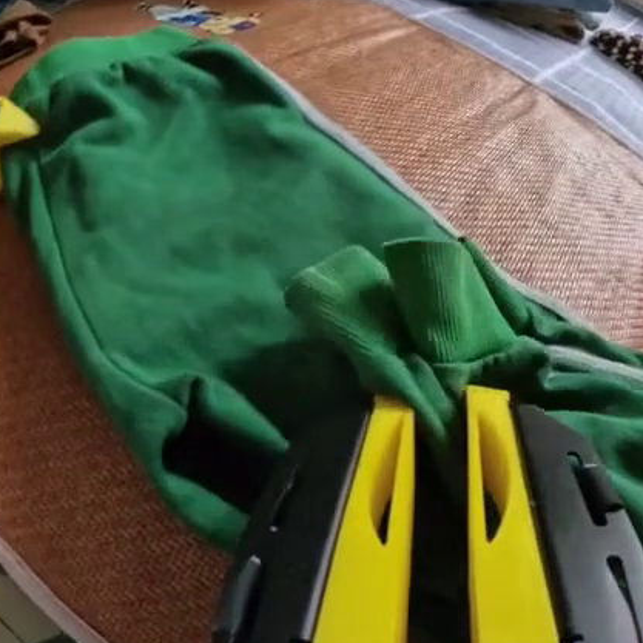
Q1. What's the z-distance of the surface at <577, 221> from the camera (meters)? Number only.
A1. 0.383

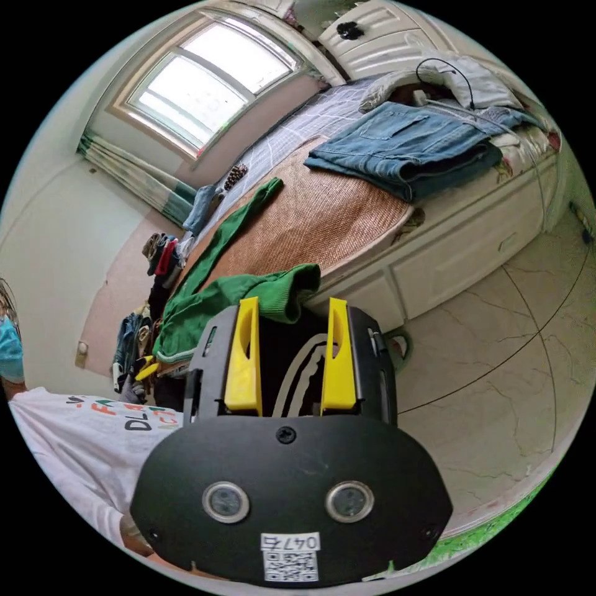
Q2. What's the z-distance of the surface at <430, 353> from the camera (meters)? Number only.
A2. 0.536

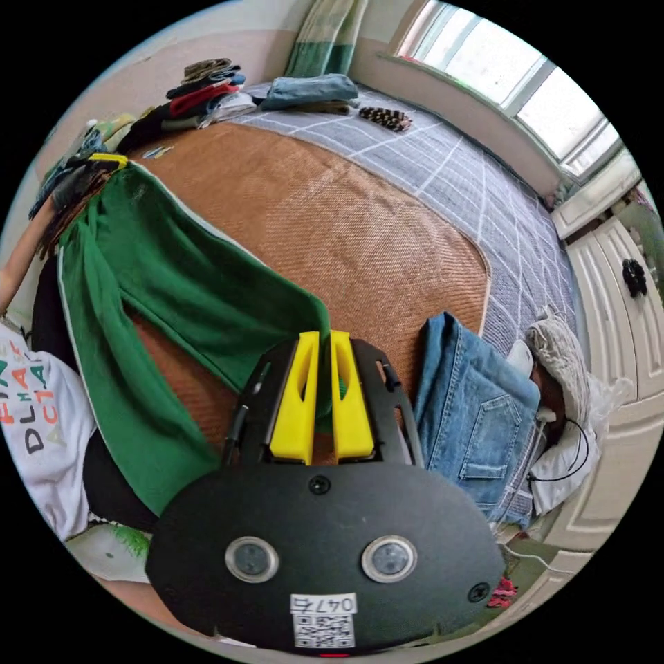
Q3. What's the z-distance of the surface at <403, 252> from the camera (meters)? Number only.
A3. 0.351

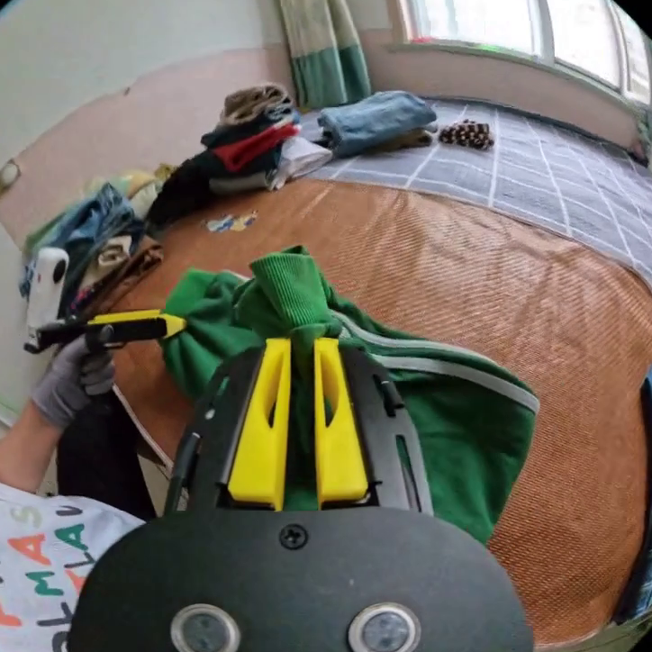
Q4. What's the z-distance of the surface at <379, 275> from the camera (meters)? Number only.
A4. 0.435

